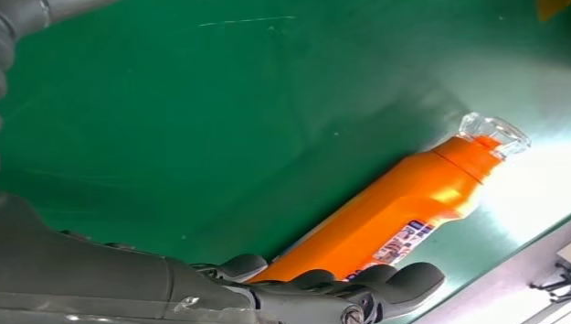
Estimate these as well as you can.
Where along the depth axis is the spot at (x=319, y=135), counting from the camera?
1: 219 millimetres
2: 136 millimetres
1: 219 millimetres
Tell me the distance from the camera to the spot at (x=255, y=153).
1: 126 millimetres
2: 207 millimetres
2: 207 millimetres
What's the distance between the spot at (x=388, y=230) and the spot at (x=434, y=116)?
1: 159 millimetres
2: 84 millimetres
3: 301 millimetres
2: 84 millimetres
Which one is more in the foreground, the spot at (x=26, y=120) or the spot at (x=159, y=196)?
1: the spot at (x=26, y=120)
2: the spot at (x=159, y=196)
1: the spot at (x=26, y=120)
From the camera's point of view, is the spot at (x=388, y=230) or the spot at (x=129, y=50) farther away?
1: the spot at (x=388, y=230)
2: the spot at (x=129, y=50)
1: the spot at (x=388, y=230)
